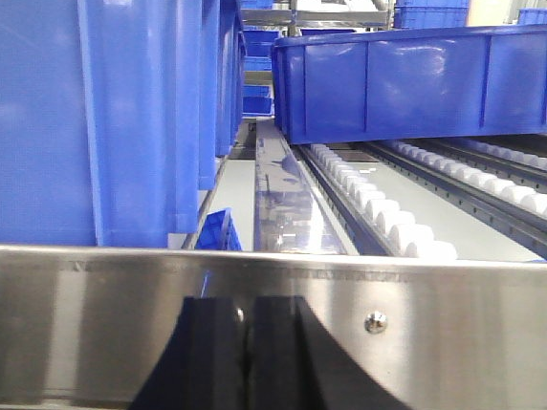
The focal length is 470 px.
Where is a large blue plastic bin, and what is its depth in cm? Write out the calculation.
Pixel: (452, 81)
Endpoints: (409, 31), (414, 137)
Size in the image = √((414 - 409)² + (137 - 31)²) = 106 px
Real size ≈ 16.9 cm
Distance from the camera = focal length × real size / size in the image = 470 × 16.9 / 106 = 74.9 cm
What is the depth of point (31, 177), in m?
0.219
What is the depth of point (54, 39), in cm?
19.8
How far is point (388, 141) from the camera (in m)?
0.826
